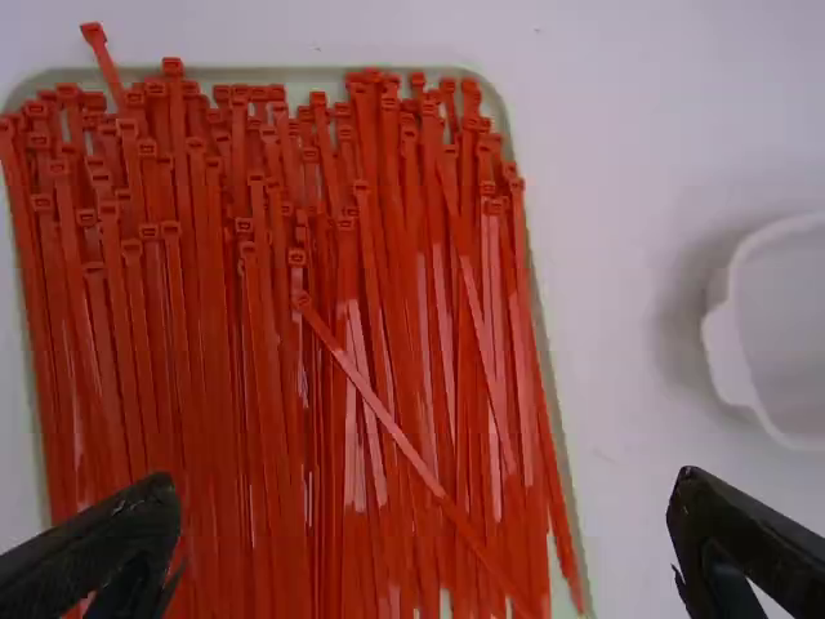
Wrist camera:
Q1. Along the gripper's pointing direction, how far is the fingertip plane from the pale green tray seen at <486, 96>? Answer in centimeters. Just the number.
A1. 26.7

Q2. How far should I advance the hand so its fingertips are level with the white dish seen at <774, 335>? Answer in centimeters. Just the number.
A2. 24.1

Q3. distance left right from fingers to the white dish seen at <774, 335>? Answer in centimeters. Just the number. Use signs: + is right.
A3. 24.9

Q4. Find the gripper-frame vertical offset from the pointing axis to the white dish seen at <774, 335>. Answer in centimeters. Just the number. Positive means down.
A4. 9.7

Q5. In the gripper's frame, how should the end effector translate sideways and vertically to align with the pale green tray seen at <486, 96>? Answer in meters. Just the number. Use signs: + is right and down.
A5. (0.038, -0.057)

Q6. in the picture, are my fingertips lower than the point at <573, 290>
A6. yes

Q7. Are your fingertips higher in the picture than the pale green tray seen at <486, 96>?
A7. no

